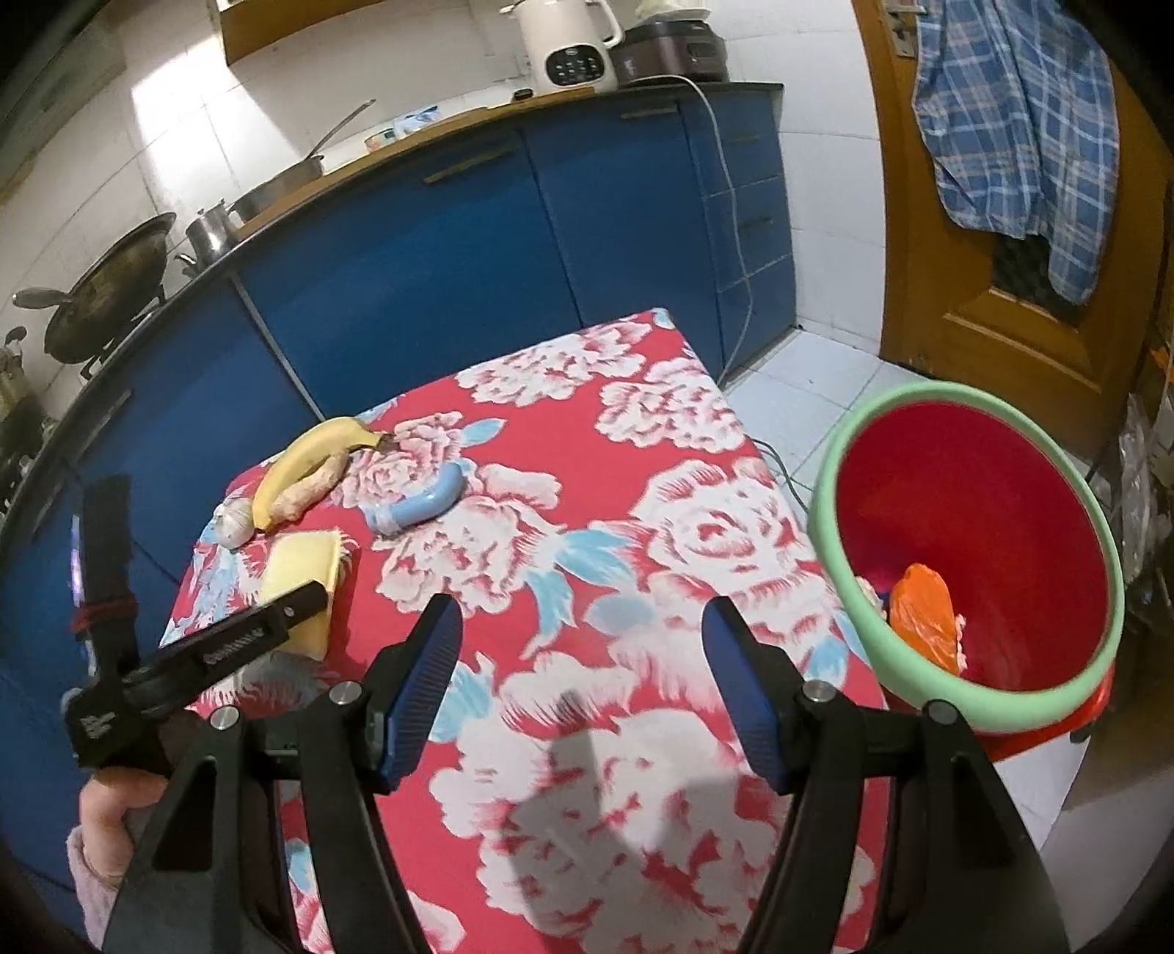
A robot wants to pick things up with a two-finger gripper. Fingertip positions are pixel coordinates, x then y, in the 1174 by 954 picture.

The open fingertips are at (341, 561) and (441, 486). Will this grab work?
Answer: No

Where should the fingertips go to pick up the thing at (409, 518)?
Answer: [[368, 541], [474, 470]]

